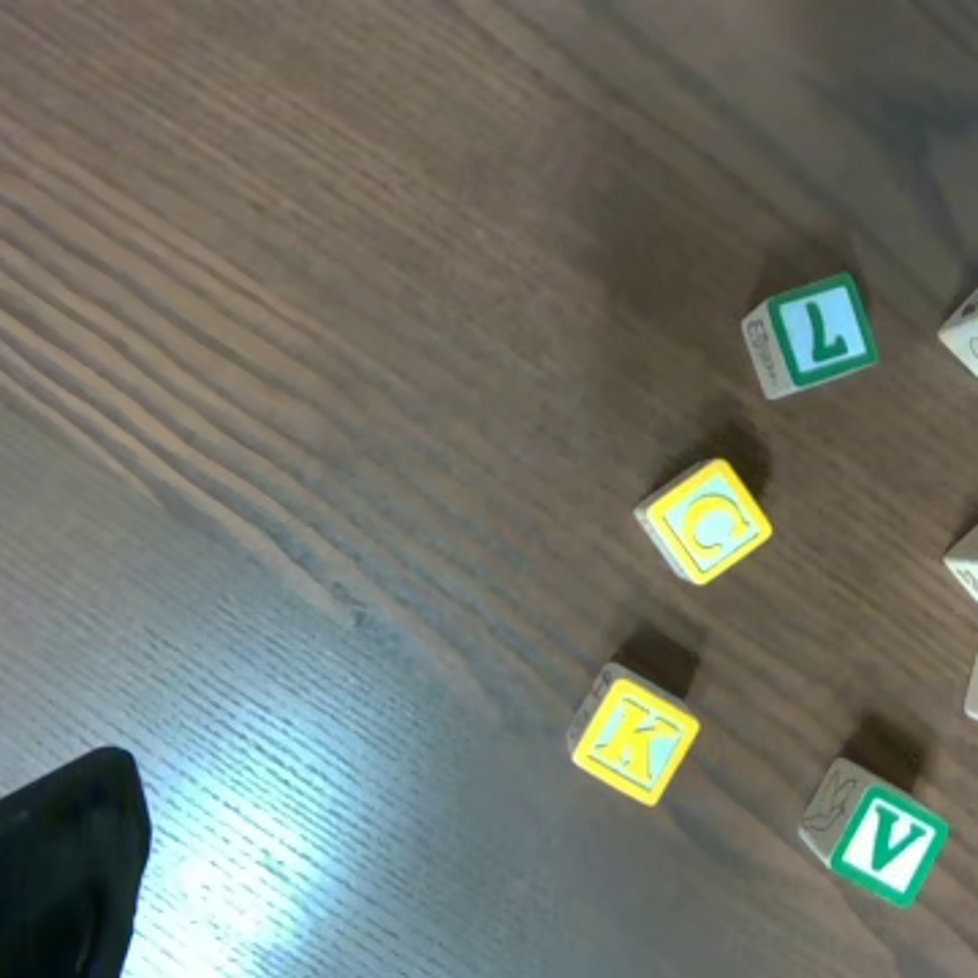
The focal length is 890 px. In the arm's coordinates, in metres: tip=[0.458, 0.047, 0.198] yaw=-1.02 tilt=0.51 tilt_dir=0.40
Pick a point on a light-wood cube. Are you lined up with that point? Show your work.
Light-wood cube: at (808, 327)
Spot straight below the gripper: (509, 620)
Offset right in the picture ≈ 0.092 m
Offset up in the picture ≈ 0.095 m
Picture right, in the arm's axes = (cos(yaw), sin(yaw)) = (cos(-1.02), sin(-1.02)) = (0.523, -0.852)
Picture up, in the arm's axes = (-sin(yaw), cos(yaw)) = (0.852, 0.523)
Move = offset right × picture right + offset up × picture up = 0.092 × (0.523, -0.852) + 0.095 × (0.852, 0.523) = (0.129, -0.029) m
Goal = tip + move = (0.458, 0.047) + (0.129, -0.029) = (0.587, 0.018) m
Length of the move = √(0.129² + (-0.029)²) = 0.132 m
Lined up (within 0.02 m)? 0.132 ≥ 0.02, so no
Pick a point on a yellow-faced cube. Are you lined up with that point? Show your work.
Yellow-faced cube: at (704, 520)
Spot straight below the gripper: (509, 620)
Offset right in the picture ≈ 0.060 m
Offset up in the picture ≈ 0.034 m
Picture right, in the arm's axes = (cos(yaw), sin(yaw)) = (cos(-1.02), sin(-1.02)) = (0.523, -0.852)
Picture up, in the arm's axes = (-sin(yaw), cos(yaw)) = (0.852, 0.523)
Move = offset right × picture right + offset up × picture up = 0.060 × (0.523, -0.852) + 0.034 × (0.852, 0.523) = (0.060, -0.033) m
Goal = tip + move = (0.458, 0.047) + (0.060, -0.033) = (0.518, 0.014) m
Length of the move = √(0.060² + (-0.033)²) = 0.068 m
Lined up (within 0.02 m)? 0.068 ≥ 0.02, so no
